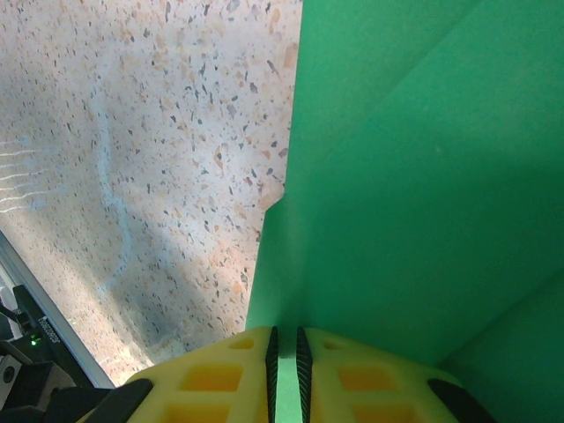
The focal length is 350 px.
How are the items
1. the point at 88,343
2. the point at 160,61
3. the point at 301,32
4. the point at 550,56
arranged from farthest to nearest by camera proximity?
1. the point at 88,343
2. the point at 160,61
3. the point at 301,32
4. the point at 550,56

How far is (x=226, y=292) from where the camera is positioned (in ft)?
0.382

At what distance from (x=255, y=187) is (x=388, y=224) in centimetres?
4.0

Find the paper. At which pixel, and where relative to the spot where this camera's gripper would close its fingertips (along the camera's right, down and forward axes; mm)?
[405,176], offset (20, -41, -33)

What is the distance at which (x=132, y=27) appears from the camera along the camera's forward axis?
10.9cm

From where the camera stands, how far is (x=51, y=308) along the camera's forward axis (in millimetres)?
356

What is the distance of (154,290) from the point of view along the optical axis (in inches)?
6.14

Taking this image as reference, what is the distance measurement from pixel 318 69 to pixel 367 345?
0.194 ft

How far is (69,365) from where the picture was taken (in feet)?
1.087

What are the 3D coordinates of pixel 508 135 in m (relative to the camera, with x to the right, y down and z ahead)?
(0.032, -0.011, 0.049)

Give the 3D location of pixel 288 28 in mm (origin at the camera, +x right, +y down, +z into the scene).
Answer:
(1, -39, 72)

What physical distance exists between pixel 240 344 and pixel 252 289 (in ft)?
0.082

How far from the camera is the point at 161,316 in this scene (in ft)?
0.522

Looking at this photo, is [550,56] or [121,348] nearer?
[550,56]

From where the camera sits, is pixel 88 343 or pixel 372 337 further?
pixel 88 343

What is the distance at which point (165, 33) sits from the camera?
99 millimetres

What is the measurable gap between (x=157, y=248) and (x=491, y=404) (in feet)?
0.400

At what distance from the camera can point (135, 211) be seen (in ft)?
0.478
